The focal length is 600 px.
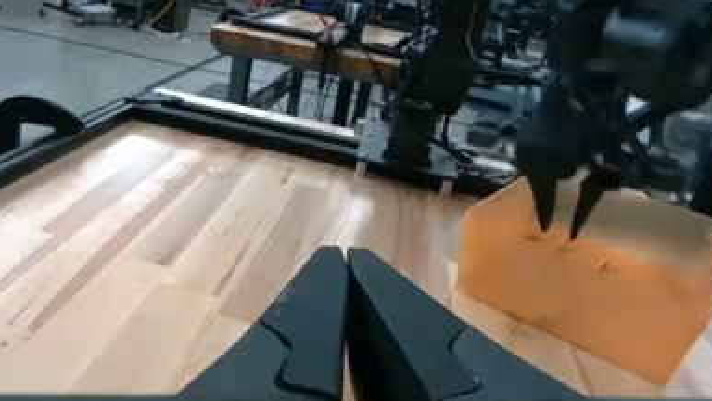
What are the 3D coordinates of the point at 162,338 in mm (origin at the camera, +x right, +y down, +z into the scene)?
(-125, 89, 379)

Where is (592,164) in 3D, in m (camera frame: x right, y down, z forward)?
(0.188, -0.030, 0.499)

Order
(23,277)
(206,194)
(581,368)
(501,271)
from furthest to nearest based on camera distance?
(206,194), (501,271), (581,368), (23,277)

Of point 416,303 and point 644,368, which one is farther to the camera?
point 644,368

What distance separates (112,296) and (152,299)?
0.03 meters

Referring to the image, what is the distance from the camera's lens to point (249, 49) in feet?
4.79

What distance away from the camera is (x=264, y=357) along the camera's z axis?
0.07 meters

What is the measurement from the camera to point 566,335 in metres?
0.50

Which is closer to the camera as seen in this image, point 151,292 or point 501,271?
point 151,292

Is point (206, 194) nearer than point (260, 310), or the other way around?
point (260, 310)

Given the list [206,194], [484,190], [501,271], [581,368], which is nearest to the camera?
[581,368]

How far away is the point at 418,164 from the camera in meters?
0.77

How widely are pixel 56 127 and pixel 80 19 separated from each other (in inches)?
192.10

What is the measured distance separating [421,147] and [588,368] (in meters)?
0.37

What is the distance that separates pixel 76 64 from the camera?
399.4cm

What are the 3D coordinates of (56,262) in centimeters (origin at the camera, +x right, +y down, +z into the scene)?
(-22.4, 4.7, 43.1)

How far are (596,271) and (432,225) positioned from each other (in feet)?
0.70

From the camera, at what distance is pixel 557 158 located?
497 mm

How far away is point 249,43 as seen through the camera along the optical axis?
1.45 meters

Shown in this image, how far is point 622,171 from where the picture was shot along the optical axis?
49.0 centimetres

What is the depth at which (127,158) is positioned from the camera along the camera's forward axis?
64.9 cm

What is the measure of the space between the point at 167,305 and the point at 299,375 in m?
0.38

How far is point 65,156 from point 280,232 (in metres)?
0.26
